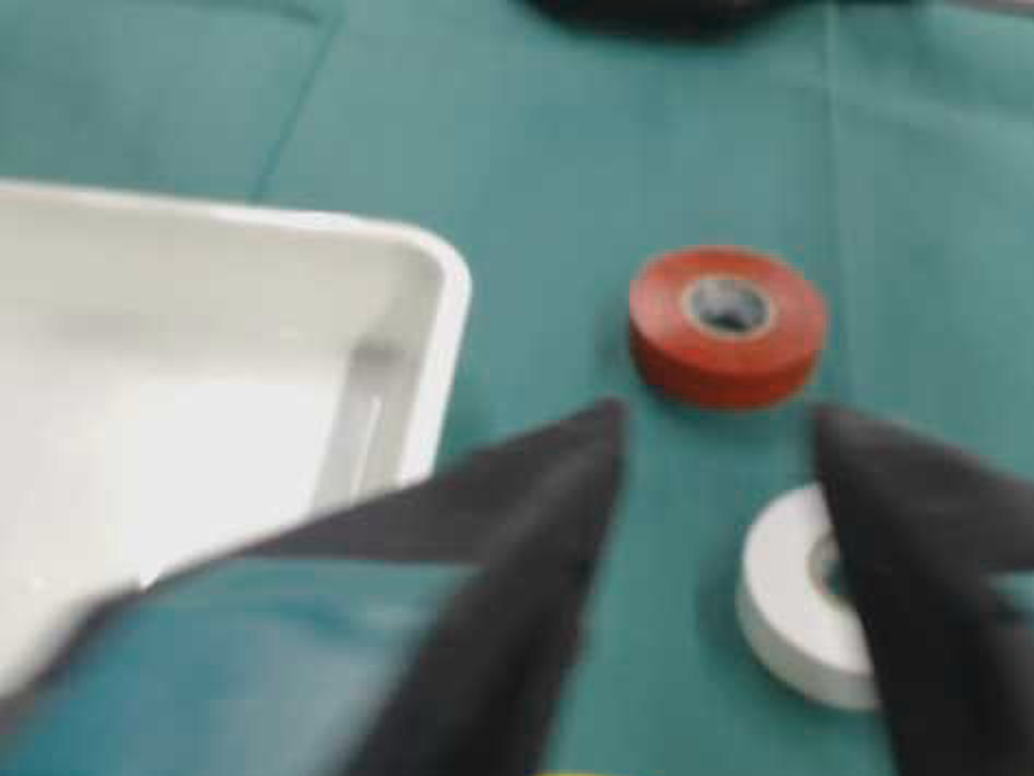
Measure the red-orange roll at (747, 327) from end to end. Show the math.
Physical size: about 7.1 cm
Edges: (630, 327), (825, 327)
Size in pixels = 825 - 630 = 195 px
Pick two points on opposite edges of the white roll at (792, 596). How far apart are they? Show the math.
Physical size: about 6.5 cm
Edges: (766, 507), (823, 702)
Size in pixels = sqrt((823 - 766)^2 + (702 - 507)^2) = 203 px
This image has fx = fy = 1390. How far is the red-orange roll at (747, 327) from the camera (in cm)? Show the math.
Distance = focal length * physical size / size in pixels = 1390 * 7.1 / 195 = 50.6 cm
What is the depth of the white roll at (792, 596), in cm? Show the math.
Distance = focal length * physical size / size in pixels = 1390 * 6.5 / 203 = 44.5 cm
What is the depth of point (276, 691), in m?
0.101
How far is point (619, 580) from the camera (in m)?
0.437
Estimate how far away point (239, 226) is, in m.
0.483
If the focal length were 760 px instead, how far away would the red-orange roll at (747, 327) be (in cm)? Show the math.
Distance = focal length * physical size / size in pixels = 760 * 7.1 / 195 = 27.7 cm
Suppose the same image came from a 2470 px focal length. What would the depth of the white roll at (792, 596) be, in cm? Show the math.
Distance = focal length * physical size / size in pixels = 2470 * 6.5 / 203 = 79.1 cm
